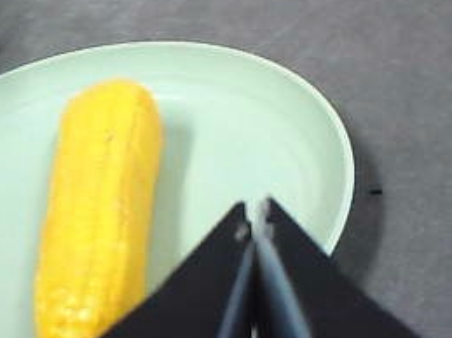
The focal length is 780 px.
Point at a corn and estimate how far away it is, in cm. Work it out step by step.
Pixel: (89, 281)
Edges: (46, 217), (146, 229)
Span in the image = sqrt((146 - 46)^2 + (229 - 217)^2) = 101 px
Actual span ≈ 3.4 cm
Distance from the camera = focal length * actual span / span in the image = 780 * 3.4 / 101 = 26.3 cm
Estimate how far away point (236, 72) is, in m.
0.361
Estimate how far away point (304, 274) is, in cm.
10.2
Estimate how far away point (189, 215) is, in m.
0.309
